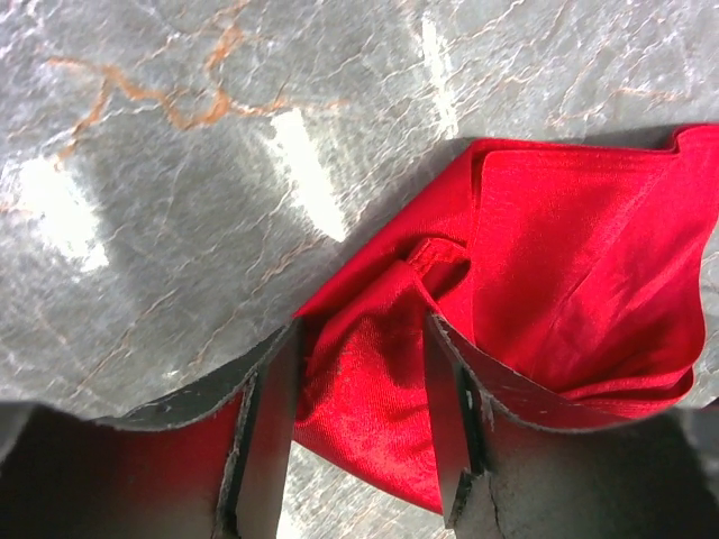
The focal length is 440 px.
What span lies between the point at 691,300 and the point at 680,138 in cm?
8.9

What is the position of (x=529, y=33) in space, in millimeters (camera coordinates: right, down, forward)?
(58, -84, 154)

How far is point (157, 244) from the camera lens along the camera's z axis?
0.412 ft

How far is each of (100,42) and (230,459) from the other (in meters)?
0.101

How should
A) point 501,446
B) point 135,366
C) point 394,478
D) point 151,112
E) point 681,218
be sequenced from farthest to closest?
point 681,218
point 394,478
point 135,366
point 151,112
point 501,446

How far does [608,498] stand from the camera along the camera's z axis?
1.65 inches

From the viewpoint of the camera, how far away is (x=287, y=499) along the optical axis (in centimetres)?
18.0

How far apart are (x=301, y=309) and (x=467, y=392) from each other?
78 millimetres

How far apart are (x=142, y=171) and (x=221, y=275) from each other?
0.037 metres

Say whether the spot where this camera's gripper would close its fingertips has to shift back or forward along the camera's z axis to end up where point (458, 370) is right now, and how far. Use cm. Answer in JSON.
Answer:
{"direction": "back", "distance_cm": 5.3}

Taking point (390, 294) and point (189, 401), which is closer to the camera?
point (189, 401)

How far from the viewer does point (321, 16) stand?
12.4 centimetres

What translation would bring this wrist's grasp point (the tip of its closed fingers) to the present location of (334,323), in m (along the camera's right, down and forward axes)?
(-0.009, -0.001, 0.001)

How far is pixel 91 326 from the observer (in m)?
0.126

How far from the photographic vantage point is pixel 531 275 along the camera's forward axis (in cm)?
18.7

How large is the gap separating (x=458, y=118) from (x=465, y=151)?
1.2cm

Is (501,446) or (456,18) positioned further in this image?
(456,18)

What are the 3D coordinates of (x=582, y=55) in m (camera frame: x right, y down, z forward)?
(0.083, -0.083, 0.167)

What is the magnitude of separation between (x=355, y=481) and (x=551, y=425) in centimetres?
15.2

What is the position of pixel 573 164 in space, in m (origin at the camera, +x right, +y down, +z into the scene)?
(0.083, -0.043, 0.176)

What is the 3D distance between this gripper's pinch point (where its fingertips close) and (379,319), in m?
0.008

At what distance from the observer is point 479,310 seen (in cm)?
18.4

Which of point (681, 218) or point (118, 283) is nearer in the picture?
point (118, 283)

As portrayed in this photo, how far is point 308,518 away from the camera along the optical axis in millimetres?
189

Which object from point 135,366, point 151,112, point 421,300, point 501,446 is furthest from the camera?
point 421,300

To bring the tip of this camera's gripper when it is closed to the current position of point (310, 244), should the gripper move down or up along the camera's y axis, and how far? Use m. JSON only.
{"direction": "up", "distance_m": 0.028}

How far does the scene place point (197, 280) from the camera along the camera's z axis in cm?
13.4
